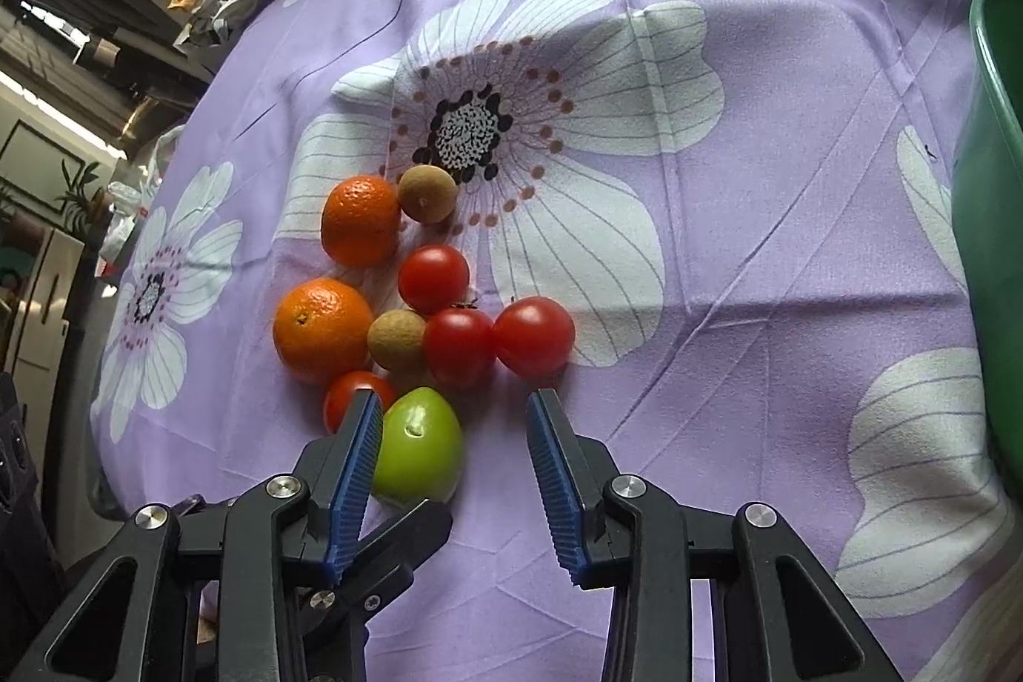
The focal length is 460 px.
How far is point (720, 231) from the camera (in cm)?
13.5
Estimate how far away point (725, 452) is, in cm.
11.3
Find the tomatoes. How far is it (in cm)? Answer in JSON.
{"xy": [532, 336], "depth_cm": 14.7}
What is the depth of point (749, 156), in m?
0.14
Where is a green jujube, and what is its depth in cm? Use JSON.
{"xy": [421, 447], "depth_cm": 14.3}
